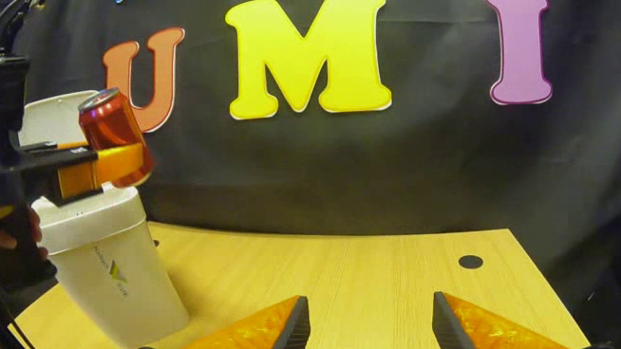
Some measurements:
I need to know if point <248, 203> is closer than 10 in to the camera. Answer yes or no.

No.

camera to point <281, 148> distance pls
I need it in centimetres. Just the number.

65.5

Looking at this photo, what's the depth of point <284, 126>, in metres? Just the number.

0.634

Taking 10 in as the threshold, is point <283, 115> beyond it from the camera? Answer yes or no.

Yes.

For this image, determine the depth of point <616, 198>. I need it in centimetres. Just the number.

48.0

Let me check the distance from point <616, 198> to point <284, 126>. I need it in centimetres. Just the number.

86.6

